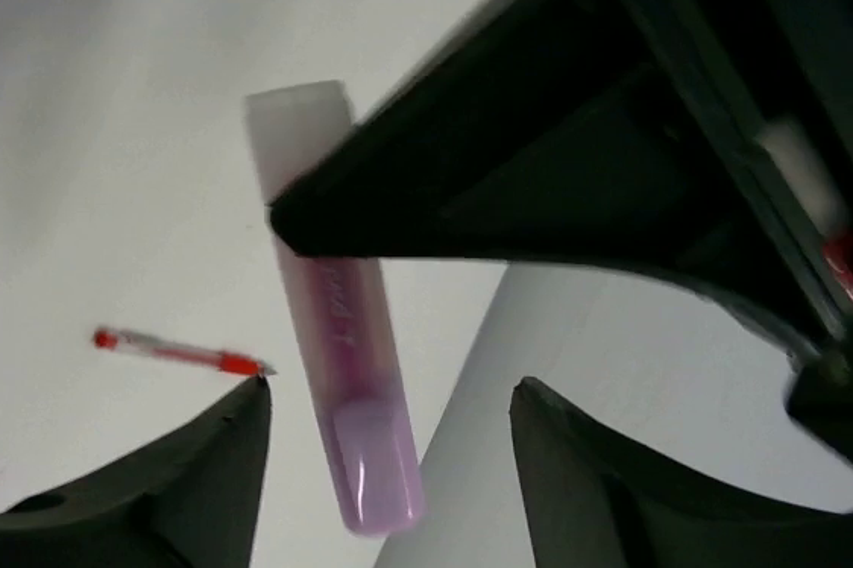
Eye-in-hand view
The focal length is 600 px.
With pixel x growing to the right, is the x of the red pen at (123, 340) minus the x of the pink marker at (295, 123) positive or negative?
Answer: Negative.
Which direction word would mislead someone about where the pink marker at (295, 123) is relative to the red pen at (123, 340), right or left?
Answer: Left.
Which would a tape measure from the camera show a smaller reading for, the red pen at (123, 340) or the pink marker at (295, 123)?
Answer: The pink marker.
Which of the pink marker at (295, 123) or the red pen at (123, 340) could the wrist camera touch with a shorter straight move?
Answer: The pink marker.
